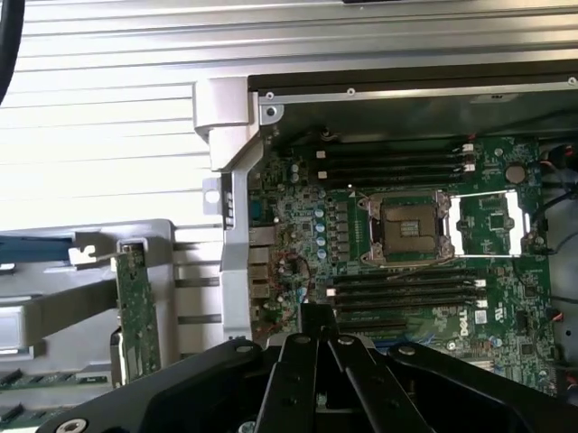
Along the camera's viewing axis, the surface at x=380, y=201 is 36.1 cm out.
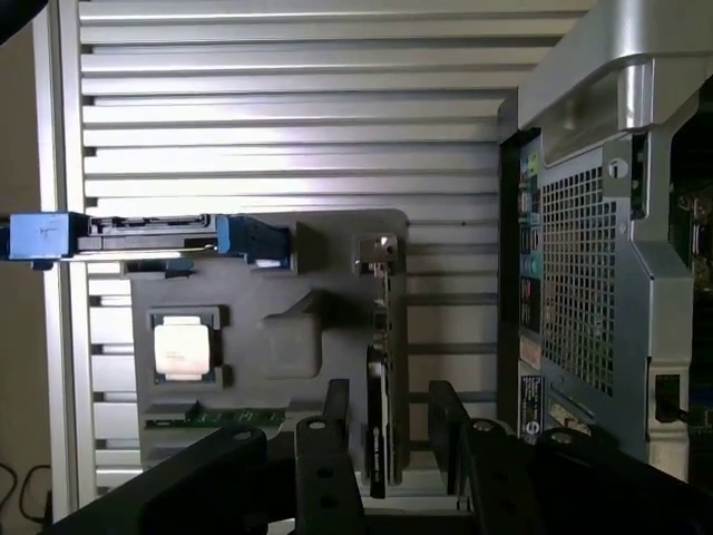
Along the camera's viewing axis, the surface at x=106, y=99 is 35.3 cm out.
